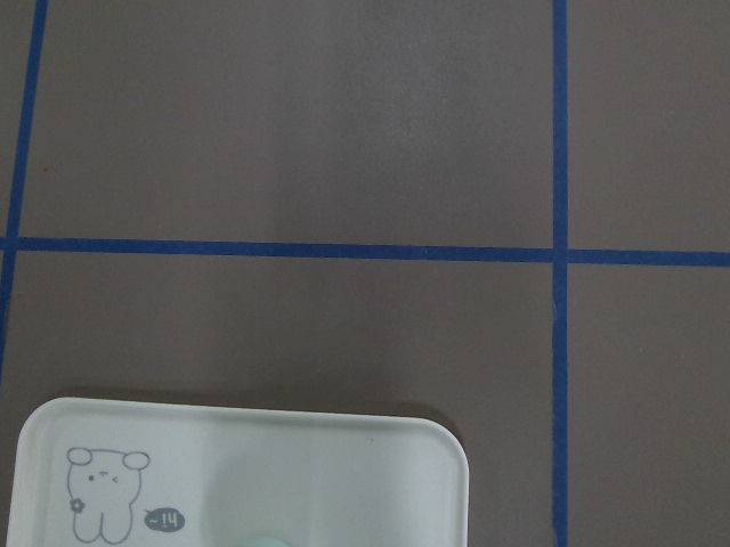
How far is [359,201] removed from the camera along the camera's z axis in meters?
0.383

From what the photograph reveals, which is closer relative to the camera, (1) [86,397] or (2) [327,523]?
(2) [327,523]

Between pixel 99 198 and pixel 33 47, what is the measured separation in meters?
0.138

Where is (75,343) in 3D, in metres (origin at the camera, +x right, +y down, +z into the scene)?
(-0.211, 0.053, 0.384)

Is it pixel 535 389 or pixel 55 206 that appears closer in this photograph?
pixel 535 389

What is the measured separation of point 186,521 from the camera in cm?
36.2

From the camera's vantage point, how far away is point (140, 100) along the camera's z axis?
0.402 metres

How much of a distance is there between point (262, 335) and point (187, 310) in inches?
2.31

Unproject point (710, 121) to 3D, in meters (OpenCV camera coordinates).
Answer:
(0.246, -0.107, 0.374)

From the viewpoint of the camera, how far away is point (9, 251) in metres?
0.395

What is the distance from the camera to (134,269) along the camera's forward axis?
1.271 feet

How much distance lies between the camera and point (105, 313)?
385 mm

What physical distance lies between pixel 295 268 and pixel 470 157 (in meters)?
0.150

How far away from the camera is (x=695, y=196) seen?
369mm

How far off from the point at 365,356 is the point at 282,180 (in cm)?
14.2

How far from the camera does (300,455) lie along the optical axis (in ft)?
1.186

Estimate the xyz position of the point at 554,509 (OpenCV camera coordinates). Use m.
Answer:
(0.127, 0.160, 0.352)

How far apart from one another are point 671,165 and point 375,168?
0.688 feet

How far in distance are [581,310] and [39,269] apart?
395 mm

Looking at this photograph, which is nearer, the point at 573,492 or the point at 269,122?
the point at 573,492

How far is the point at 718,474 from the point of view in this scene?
34.8 centimetres
